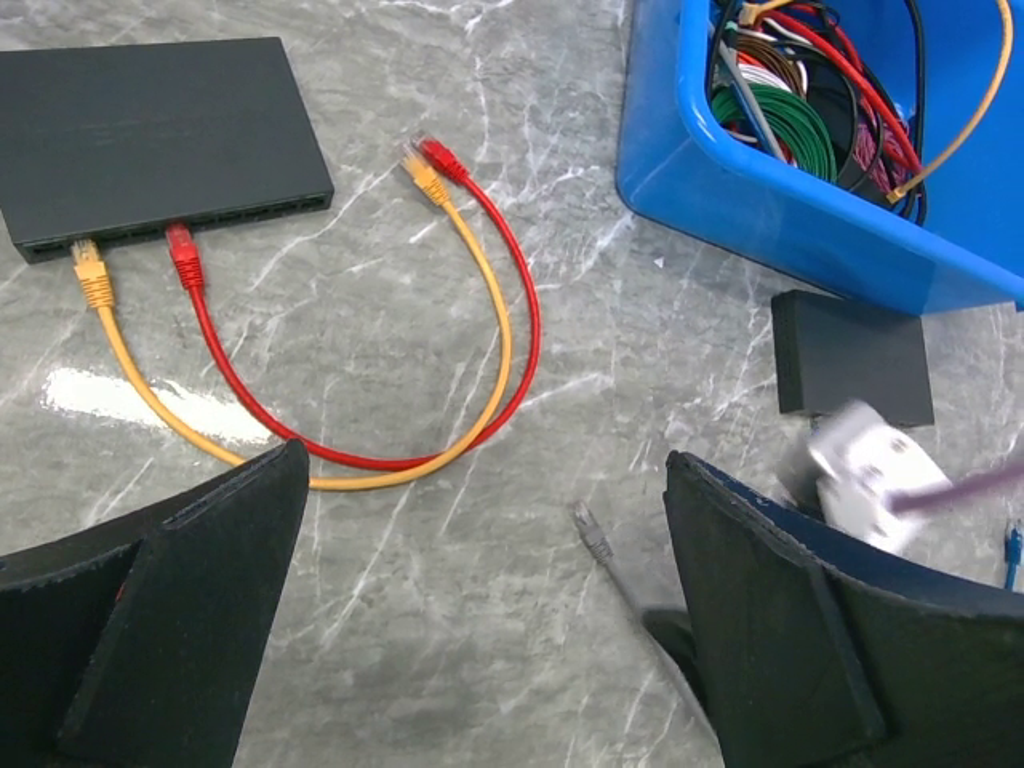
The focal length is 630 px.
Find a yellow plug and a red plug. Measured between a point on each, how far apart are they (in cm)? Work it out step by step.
Yellow plug: pixel (90, 268), depth: about 31.1 cm
Red plug: pixel (183, 247), depth: about 33.2 cm
Offset across the image: about 3.9 cm
Depth offset = 33.2 - 31.1 = 2.1 cm
Total distance = sqrt(offset across the image^2 + depth offset^2) = sqrt(3.9^2 + 2.1^2) = 4.4 cm
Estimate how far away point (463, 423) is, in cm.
39.4
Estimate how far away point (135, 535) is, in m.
0.09
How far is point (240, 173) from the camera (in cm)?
34.6
